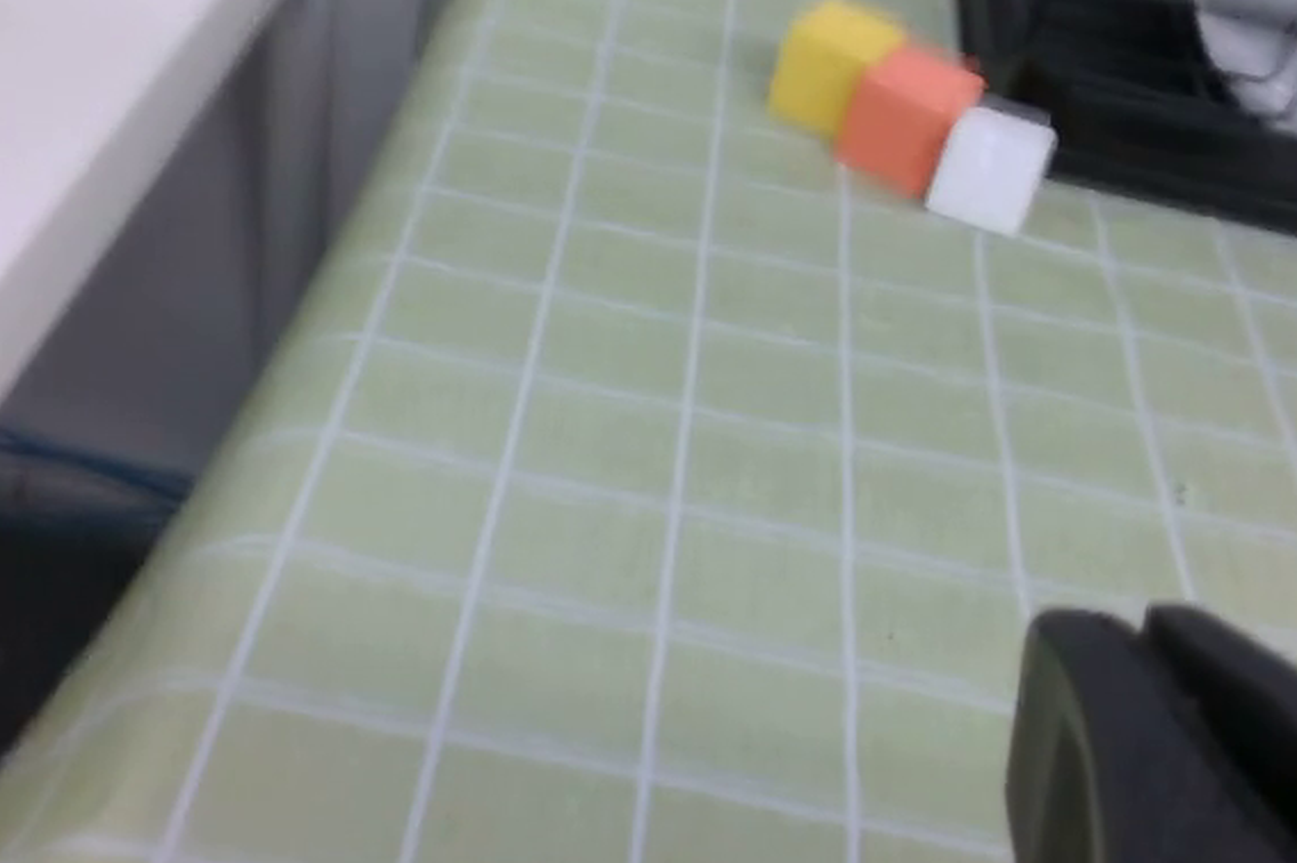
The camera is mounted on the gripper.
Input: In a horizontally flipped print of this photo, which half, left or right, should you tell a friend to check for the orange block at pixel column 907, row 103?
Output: left
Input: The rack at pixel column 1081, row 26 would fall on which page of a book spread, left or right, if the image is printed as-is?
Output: right
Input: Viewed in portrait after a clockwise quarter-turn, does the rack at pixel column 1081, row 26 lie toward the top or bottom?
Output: bottom
